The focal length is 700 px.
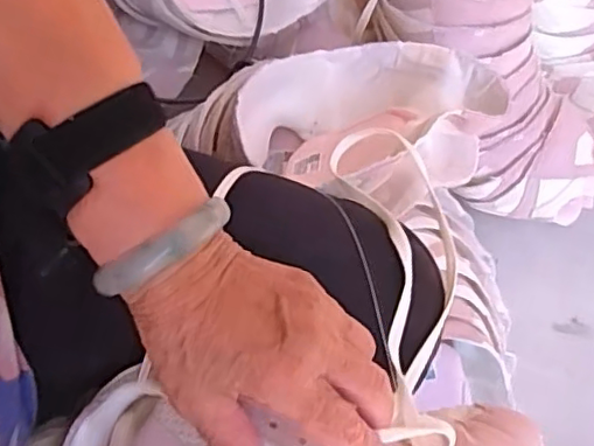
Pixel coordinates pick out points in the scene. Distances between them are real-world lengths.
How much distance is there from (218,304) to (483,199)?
47.3 cm

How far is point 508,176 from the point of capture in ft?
2.249

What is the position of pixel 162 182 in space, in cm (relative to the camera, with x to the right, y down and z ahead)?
(-5.4, -1.7, 28.8)

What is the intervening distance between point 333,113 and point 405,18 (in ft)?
0.452

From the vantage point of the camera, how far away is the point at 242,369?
29.0 centimetres

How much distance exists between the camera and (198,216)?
299 mm

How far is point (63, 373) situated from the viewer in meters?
0.403

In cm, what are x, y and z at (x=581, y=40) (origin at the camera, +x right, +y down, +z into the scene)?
(30.6, -19.6, 72.4)

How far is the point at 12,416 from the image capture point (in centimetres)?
36.6

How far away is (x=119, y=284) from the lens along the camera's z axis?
0.979ft

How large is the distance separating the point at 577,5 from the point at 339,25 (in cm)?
25.0

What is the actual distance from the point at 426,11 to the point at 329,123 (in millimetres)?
148

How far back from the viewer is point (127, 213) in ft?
0.940

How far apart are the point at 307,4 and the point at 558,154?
28.6cm

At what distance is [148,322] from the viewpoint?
29.7 centimetres

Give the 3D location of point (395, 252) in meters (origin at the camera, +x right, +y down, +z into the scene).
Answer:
(0.056, 0.016, 0.392)

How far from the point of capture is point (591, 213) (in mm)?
778

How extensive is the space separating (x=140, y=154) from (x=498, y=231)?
0.573 m
